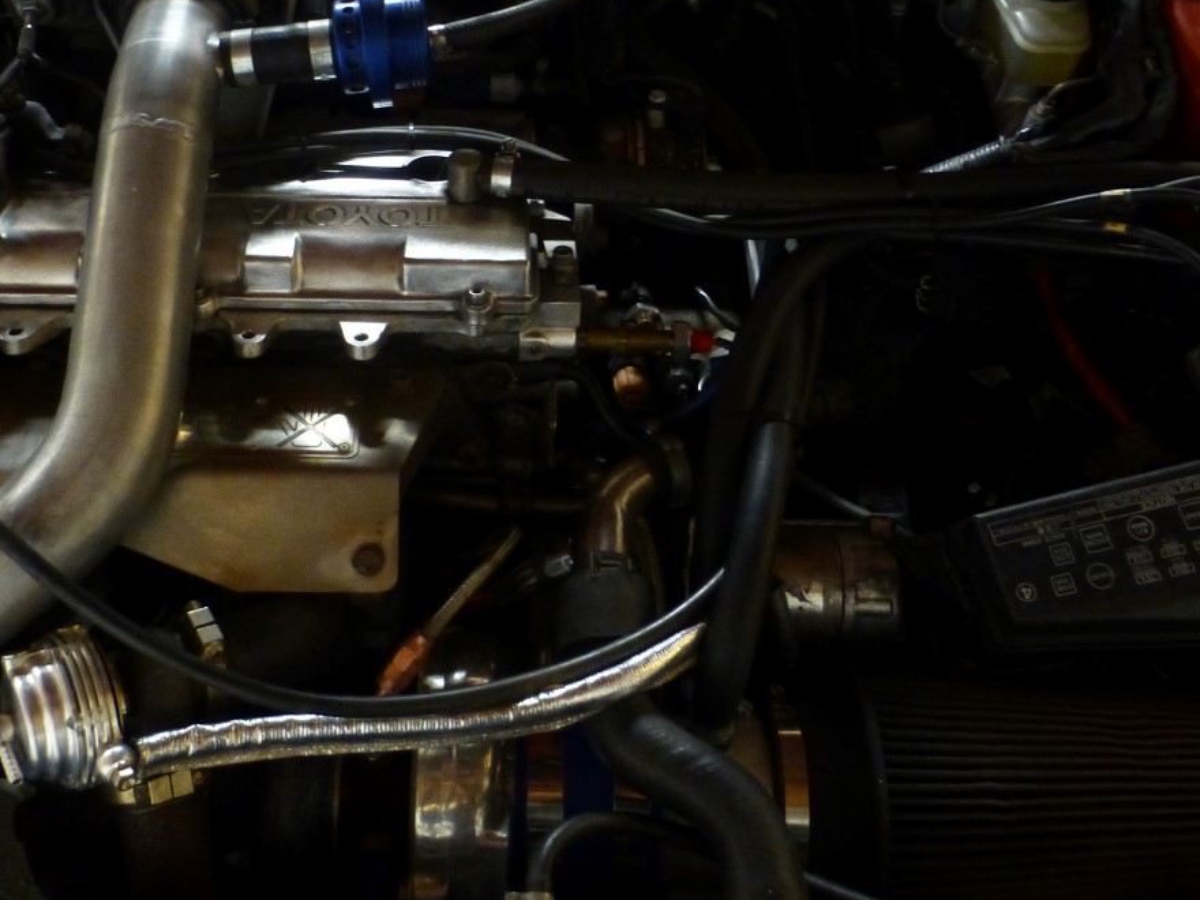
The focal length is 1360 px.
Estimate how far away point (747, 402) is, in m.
0.714
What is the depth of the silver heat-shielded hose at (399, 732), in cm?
73.3
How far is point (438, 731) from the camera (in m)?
0.711
